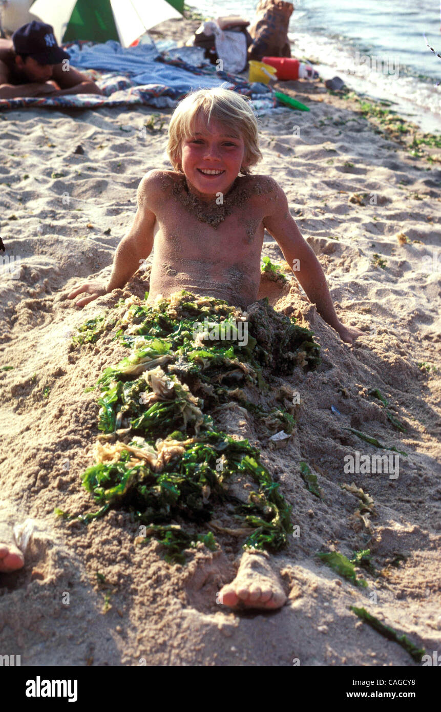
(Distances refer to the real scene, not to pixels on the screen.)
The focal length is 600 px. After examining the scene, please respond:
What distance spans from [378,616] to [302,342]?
4.72 feet

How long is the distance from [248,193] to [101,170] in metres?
2.87

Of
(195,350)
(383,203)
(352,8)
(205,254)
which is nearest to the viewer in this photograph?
(195,350)

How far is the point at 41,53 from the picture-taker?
7016mm

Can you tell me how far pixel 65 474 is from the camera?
2156mm

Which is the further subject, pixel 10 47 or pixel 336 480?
pixel 10 47

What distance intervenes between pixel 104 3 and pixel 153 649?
9.55 meters

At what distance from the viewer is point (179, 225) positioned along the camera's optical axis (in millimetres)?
3049

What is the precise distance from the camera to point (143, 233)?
3.26 meters

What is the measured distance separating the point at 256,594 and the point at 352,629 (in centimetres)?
33

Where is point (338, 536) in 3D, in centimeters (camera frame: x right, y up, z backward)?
(43, -65, -217)

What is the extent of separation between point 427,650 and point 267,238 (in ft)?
11.1

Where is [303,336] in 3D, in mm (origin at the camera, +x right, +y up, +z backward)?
(414, 95, -2980)

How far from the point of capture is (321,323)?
330 centimetres

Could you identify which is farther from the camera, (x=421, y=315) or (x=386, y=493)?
(x=421, y=315)

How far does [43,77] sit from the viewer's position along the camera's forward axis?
7.14 meters

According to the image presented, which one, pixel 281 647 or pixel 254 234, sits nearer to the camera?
pixel 281 647

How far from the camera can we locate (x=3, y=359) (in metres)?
3.32

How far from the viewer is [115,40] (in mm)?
9266

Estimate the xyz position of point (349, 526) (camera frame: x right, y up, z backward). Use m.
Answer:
(0.48, -0.63, -2.23)

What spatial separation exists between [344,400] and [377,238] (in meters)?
2.25

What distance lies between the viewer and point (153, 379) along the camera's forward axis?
2254 mm

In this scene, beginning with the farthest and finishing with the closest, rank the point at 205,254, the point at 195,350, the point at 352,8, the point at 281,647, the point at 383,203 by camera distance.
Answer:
1. the point at 352,8
2. the point at 383,203
3. the point at 205,254
4. the point at 195,350
5. the point at 281,647
